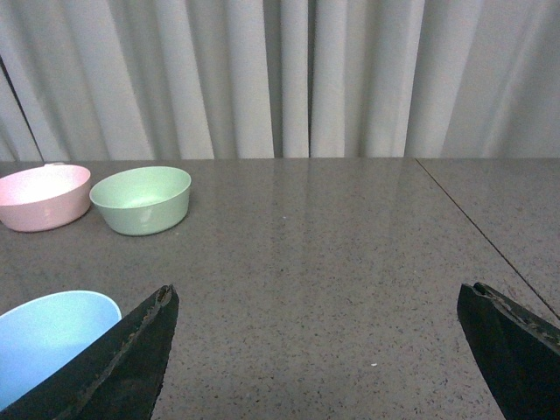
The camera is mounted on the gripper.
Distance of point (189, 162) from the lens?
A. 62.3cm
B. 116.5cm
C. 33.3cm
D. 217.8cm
A
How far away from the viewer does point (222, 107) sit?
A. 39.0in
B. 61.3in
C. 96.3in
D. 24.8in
D
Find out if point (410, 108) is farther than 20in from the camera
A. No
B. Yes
B
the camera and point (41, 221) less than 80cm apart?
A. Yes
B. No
A
